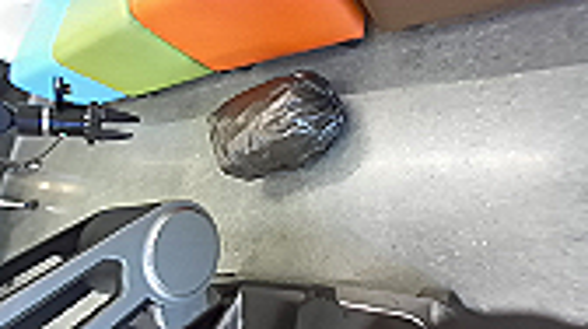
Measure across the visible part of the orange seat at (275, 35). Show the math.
Physical size ≈ 58.7 cm
Endpoints: (162, 35), (362, 35)
Apparent size = 362 - 162 = 200 px
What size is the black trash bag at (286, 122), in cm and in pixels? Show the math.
Physical size ≈ 34.9 cm
Endpoints: (214, 153), (337, 101)
Apparent size = sqrt((337 - 214)^2 + (153 - 101)^2) = 134 px
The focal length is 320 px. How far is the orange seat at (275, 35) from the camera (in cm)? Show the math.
Distance from the camera = focal length * physical size / apparent size = 320 * 58.7 / 200 = 93.9 cm
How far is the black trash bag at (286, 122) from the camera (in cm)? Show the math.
Distance from the camera = focal length * physical size / apparent size = 320 * 34.9 / 134 = 83.3 cm
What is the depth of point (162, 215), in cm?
38.3
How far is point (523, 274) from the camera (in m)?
0.597
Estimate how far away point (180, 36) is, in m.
0.951
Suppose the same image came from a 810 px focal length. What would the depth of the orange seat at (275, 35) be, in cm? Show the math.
Distance from the camera = focal length * physical size / apparent size = 810 * 58.7 / 200 = 237.7 cm
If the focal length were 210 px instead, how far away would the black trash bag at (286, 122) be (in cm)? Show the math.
Distance from the camera = focal length * physical size / apparent size = 210 * 34.9 / 134 = 54.7 cm
